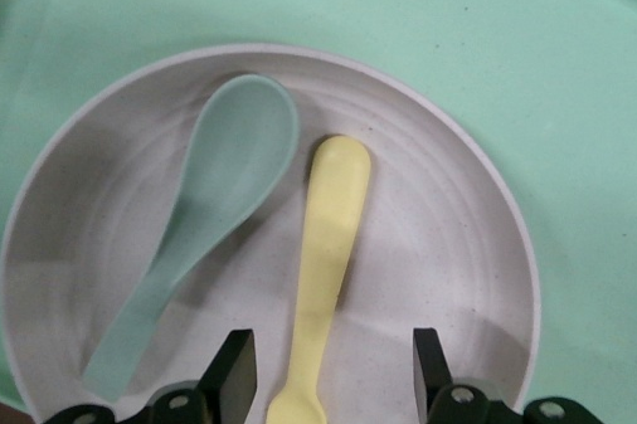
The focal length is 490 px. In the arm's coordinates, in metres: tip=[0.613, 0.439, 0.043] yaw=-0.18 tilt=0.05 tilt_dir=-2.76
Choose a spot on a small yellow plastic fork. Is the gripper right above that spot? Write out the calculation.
Small yellow plastic fork: pixel (341, 164)
Where the gripper would land: (342, 309)
Error right in the image ≈ 0.002 m
Error up in the image ≈ 0.061 m
Image right, in the arm's axes = (cos(yaw), sin(yaw)) = (cos(-0.18), sin(-0.18)) = (0.984, -0.179)
Image up, in the arm's axes = (-sin(yaw), cos(yaw)) = (0.179, 0.984)
Move = error right · image right + error up · image up = 0.002 · (0.984, -0.179) + 0.061 · (0.179, 0.984) = (0.013, 0.060) m
Goal = tip + move = (0.613, 0.439) + (0.013, 0.060) = (0.626, 0.499) m
Distance to move = √(0.013² + 0.060²) = 0.061 m
Lined up (within 0.02 m)? 0.061 ≥ 0.02, so no
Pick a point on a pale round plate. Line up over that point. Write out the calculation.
Pale round plate: pixel (442, 261)
Where the gripper would land: (342, 309)
Error right in the image ≈ 0.041 m
Error up in the image ≈ 0.020 m
Image right, in the arm's axes = (cos(yaw), sin(yaw)) = (cos(-0.18), sin(-0.18)) = (0.984, -0.179)
Image up, in the arm's axes = (-sin(yaw), cos(yaw)) = (0.179, 0.984)
Move = error right · image right + error up · image up = 0.041 · (0.984, -0.179) + 0.020 · (0.179, 0.984) = (0.044, 0.012) m
Goal = tip + move = (0.613, 0.439) + (0.044, 0.012) = (0.657, 0.451) m
Distance to move = √(0.044² + 0.012²) = 0.046 m
Lined up already (within 0.02 m)? 0.046 ≥ 0.02, so no
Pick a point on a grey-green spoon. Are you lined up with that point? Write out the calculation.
Grey-green spoon: pixel (243, 141)
Where the gripper would land: (342, 309)
Error right in the image ≈ -0.034 m
Error up in the image ≈ 0.070 m
Image right, in the arm's axes = (cos(yaw), sin(yaw)) = (cos(-0.18), sin(-0.18)) = (0.984, -0.179)
Image up, in the arm's axes = (-sin(yaw), cos(yaw)) = (0.179, 0.984)
Move = error right · image right + error up · image up = -0.034 · (0.984, -0.179) + 0.070 · (0.179, 0.984) = (-0.021, 0.075) m
Goal = tip + move = (0.613, 0.439) + (-0.021, 0.075) = (0.592, 0.514) m
Distance to move = √((-0.021)² + 0.075²) = 0.078 m
Lined up (within 0.02 m)? 0.078 ≥ 0.02, so no
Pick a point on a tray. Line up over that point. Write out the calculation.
Tray: pixel (609, 92)
Where the gripper would land: (342, 309)
Error right in the image ≈ 0.104 m
Error up in the image ≈ 0.086 m
Image right, in the arm's axes = (cos(yaw), sin(yaw)) = (cos(-0.18), sin(-0.18)) = (0.984, -0.179)
Image up, in the arm's axes = (-sin(yaw), cos(yaw)) = (0.179, 0.984)
Move = error right · image right + error up · image up = 0.104 · (0.984, -0.179) + 0.086 · (0.179, 0.984) = (0.118, 0.066) m
Goal = tip + move = (0.613, 0.439) + (0.118, 0.066) = (0.731, 0.505) m
Distance to move = √(0.118² + 0.066²) = 0.135 m
Lined up already (within 0.02 m)? 0.135 ≥ 0.02, so no
